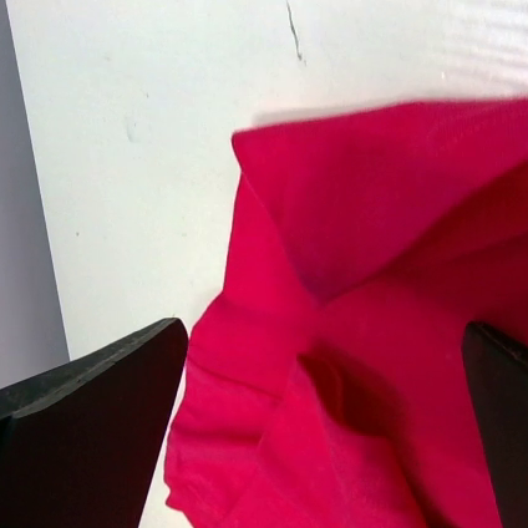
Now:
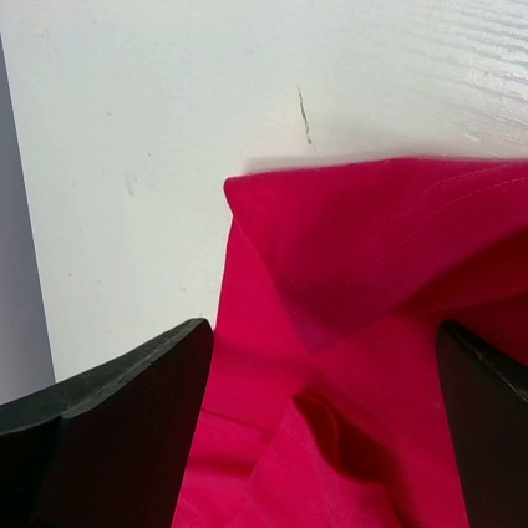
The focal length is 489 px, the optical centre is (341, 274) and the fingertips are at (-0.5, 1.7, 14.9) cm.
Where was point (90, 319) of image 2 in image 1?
[98, 278]
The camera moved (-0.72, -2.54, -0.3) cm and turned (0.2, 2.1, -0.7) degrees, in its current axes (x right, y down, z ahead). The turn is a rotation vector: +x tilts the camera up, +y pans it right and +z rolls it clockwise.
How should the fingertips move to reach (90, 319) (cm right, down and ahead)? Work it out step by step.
In image 1: (98, 278)
Lens distortion: small
Corrected for the turn = (98, 278) rotated by (-0.2, -2.1, 0.7) degrees = (75, 277)
Disparity in y = 277 - 319 = -42 px
Pixels from centre = 277 - 274 = 3 px
Depth = (focal length * move down - pixels from centre * move ahead) / disparity = (489 * (-2.54) - 3 * (-0.3)) / (-42) = (-1242.06 - (-0.9)) / (-42) = -1241.16 / (-42) = 29.6 cm
Right of the camera ~ -15.4 cm
Down from the camera ~ 2.7 cm
From the fingertips = (right, down, depth) - fingertips = (-15.4, 2.7, 29.6) - (-0.5, 1.7, 14.9) = (-14.9, 1.0, 14.7) cm
Is that point where the fingertips would close? no
